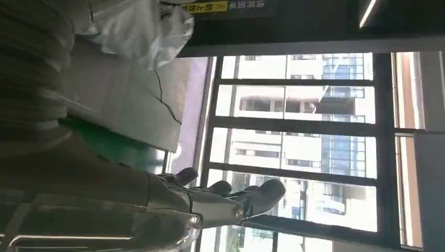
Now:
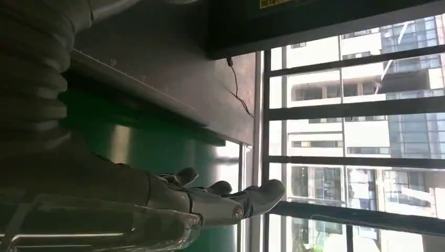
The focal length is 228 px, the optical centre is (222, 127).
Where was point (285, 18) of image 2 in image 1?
[201, 28]
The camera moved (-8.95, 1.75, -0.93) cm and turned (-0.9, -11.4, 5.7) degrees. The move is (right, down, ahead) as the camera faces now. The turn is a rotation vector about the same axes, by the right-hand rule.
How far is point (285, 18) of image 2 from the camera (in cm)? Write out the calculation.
Same point in image 1: (201, 28)
Lens distortion: small
Without the rotation = (201, 28) rotated by (0.9, 11.4, -5.7) degrees = (236, 24)
Parallax in x = 236 - 285 = -49 px
Pixels from centre = 236 - 222 = 14 px
Depth = (focal length × move right - pixels from centre × move ahead) / parallax = (228 × (-8.95) - 14 × (-0.93)) / (-49) = (-2040.6 - (-13.02)) / (-49) = -2027.58 / (-49) = 41.4 cm
